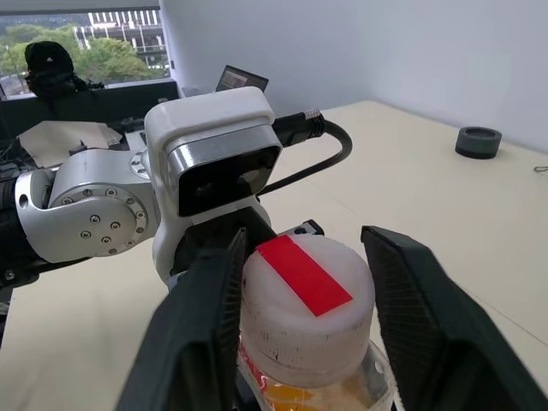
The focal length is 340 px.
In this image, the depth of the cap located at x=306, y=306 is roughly 8.7cm.
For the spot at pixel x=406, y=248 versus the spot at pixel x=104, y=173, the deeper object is the spot at pixel x=104, y=173.
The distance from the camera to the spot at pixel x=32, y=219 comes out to 18.2cm.
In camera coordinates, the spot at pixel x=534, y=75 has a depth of 52.8cm.
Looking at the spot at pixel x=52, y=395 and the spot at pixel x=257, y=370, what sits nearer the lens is the spot at pixel x=257, y=370.
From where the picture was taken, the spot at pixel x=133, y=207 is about 19.8cm away.
